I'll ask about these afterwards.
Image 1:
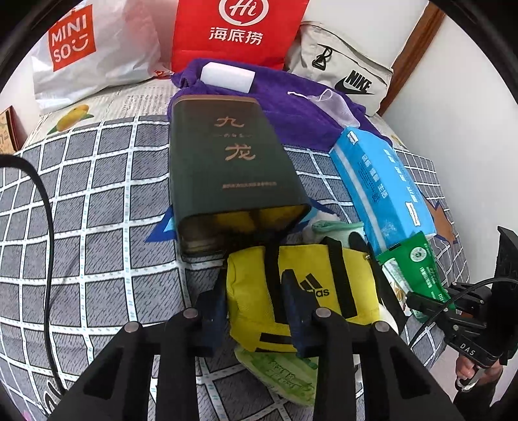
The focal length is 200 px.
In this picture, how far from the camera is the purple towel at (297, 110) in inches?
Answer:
~11.3 inches
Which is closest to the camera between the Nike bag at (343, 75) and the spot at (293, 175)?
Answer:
the spot at (293, 175)
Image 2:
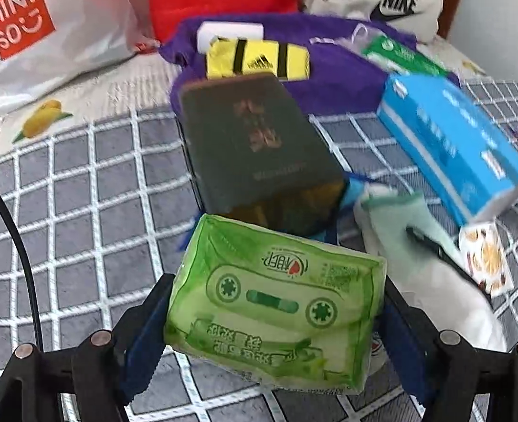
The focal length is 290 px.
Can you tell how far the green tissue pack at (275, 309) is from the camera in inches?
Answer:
~3.6 inches
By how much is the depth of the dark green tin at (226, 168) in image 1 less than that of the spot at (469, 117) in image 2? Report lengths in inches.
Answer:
4.1 inches
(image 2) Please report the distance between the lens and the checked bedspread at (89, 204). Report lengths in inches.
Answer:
~8.2 inches
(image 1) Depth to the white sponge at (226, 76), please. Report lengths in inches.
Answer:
~9.4 inches
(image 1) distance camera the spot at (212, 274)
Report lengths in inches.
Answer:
~5.4 inches
